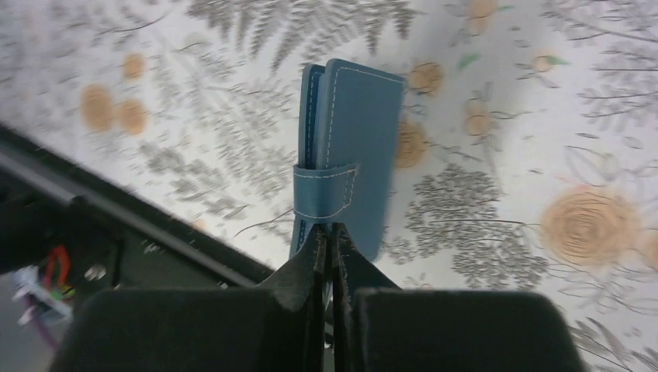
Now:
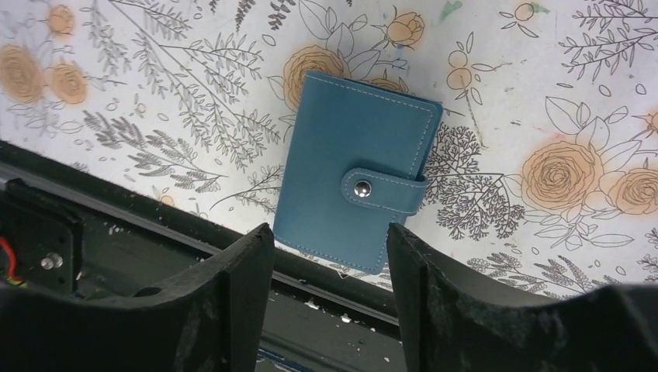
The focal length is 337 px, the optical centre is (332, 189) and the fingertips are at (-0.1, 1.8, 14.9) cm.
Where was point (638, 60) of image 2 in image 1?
out of view
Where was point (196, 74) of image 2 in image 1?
[236, 112]
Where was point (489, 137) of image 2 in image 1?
[507, 184]
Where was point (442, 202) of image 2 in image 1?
[458, 248]
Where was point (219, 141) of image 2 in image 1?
[248, 173]
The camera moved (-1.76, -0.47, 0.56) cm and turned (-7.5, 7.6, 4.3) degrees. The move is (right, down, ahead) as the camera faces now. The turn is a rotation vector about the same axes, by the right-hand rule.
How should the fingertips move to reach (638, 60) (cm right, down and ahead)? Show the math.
Match in image 1: out of view, so can't triangulate
Depth ≈ 16.2 cm
Right of the camera ≈ 14.9 cm
Down from the camera ≈ -6.3 cm
Offset = (right, down, depth) − fingertips = (14.9, -6.3, 16.2) − (-0.1, 1.8, 14.9) = (15.0, -8.1, 1.3) cm
Would closing now pinch that exact spot? no
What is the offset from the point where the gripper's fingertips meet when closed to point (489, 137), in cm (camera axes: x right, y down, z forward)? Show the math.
Match in image 1: (507, 184)
Lens distortion: small
Without the rotation = (507, 184) rotated by (7.5, -7.6, -4.3) degrees = (453, 130)
Disparity in x = 453 − 489 = -36 px
Pixels from centre = 453 − 332 = 121 px
Depth = (focal length × move right − pixels from centre × move ahead) ÷ disparity = (337 × (-1.76) − 121 × 0.56) ÷ (-36) = (-593.12 − 67.76) ÷ (-36) = -660.88 ÷ (-36) = 18.4 cm
Right of the camera = (x − centre x) × depth ÷ focal length = (489 − 332) × 18.4 ÷ 337 = 8.6 cm
Down from the camera = (y − centre y) × depth ÷ focal length = (137 − 189) × 18.4 ÷ 337 = -2.8 cm
Offset = (right, down, depth) − fingertips = (8.6, -2.8, 18.4) − (-0.1, 1.8, 14.9) = (8.7, -4.6, 3.5) cm
Would closing now pinch that exact spot? no
